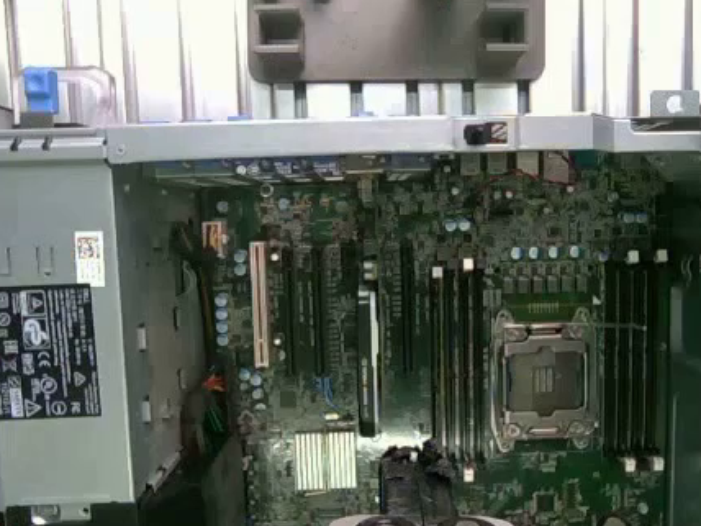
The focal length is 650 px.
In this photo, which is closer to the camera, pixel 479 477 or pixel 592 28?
pixel 592 28

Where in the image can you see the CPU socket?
(541, 371)

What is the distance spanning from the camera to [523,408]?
28.9cm

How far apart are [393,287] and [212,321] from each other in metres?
0.08

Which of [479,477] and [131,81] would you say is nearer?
[131,81]

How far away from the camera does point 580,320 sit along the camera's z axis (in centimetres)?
28.6

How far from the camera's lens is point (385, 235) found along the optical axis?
0.29m

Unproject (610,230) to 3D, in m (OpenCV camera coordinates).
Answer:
(0.116, -0.015, 0.282)

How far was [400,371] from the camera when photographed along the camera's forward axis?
11.50 inches

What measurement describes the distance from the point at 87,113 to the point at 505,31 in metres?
0.17

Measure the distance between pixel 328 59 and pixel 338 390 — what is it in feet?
0.47

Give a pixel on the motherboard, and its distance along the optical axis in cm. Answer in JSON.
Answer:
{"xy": [418, 358], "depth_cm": 29.0}

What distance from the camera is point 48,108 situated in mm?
249

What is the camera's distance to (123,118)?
263 mm

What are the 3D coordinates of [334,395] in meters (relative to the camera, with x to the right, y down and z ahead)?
(-0.007, 0.061, 0.294)

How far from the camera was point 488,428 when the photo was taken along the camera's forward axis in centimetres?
29.0

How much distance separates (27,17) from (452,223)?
7.52 inches

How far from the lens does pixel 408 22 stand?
25.5 cm
